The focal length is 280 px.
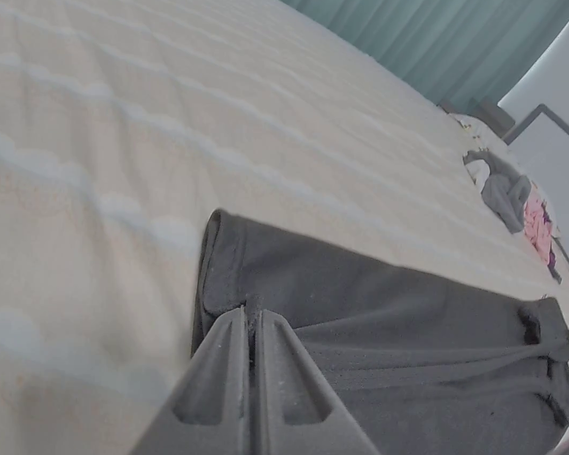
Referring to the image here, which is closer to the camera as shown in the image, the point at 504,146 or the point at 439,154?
the point at 439,154

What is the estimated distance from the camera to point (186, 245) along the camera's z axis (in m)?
0.139

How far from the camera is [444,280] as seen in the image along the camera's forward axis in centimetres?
24.9

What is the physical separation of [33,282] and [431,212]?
0.390 meters

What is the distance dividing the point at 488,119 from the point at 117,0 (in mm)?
2065

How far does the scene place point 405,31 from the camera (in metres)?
1.251

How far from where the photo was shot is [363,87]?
1.846 ft

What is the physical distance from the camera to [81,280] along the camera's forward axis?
0.098m

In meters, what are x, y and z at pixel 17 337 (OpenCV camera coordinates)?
(-0.094, 0.046, 0.072)

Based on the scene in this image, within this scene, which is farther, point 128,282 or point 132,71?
point 132,71

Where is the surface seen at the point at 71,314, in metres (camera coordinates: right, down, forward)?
(-0.081, 0.038, 0.089)

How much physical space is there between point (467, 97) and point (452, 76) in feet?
0.739

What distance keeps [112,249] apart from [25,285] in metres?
0.041

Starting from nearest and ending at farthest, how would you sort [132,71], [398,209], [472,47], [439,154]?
[132,71]
[398,209]
[439,154]
[472,47]

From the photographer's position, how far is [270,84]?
12.04 inches

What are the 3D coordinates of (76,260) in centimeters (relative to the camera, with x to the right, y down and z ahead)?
(-8.8, 1.8, 10.0)

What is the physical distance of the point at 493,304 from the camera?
27.6cm

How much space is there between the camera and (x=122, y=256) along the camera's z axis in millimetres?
114

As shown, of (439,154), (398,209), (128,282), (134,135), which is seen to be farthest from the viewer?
(439,154)

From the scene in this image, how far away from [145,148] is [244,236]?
0.272 feet

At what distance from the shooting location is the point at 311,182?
23.4 cm

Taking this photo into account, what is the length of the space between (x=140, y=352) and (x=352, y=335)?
114 mm

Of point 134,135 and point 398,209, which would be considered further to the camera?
point 398,209
